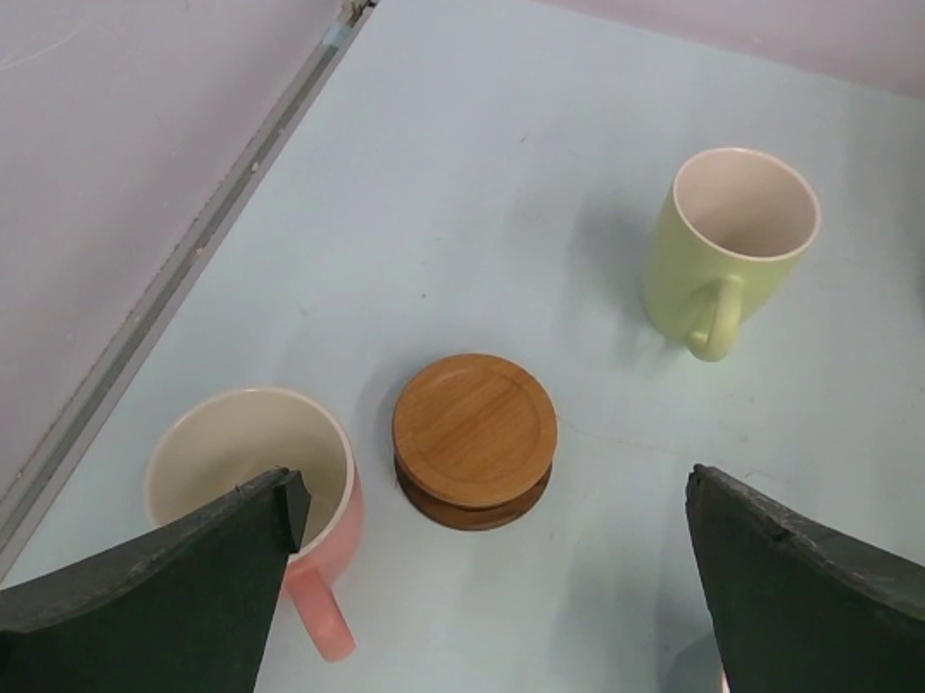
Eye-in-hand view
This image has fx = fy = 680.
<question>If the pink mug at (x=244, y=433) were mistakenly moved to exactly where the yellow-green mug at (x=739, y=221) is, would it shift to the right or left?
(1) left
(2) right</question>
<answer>(2) right</answer>
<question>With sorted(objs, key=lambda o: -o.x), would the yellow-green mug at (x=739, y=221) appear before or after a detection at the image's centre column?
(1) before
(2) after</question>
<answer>(1) before</answer>
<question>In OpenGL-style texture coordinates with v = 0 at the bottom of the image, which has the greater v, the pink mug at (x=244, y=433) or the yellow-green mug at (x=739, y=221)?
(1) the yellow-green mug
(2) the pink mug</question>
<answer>(1) the yellow-green mug</answer>
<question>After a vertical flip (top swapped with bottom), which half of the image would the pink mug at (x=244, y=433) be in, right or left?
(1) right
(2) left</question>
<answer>(2) left</answer>
